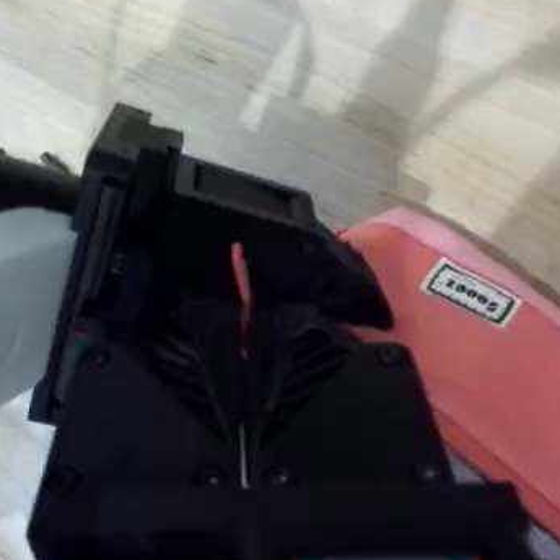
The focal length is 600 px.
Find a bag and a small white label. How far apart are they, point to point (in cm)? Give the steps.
Bag: at (557, 389), depth ≈ 23.4 cm
Small white label: at (471, 292), depth ≈ 25.1 cm
Offset across the image ≈ 4.7 cm
Depth offset = 25.1 - 23.4 = 1.7 cm
Straight-line distance = √(offset across the image² + depth offset²) = √(4.7² + 1.7²) = 5.0 cm
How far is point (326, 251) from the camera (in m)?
0.196
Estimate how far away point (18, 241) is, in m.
0.164
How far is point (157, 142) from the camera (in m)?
0.194
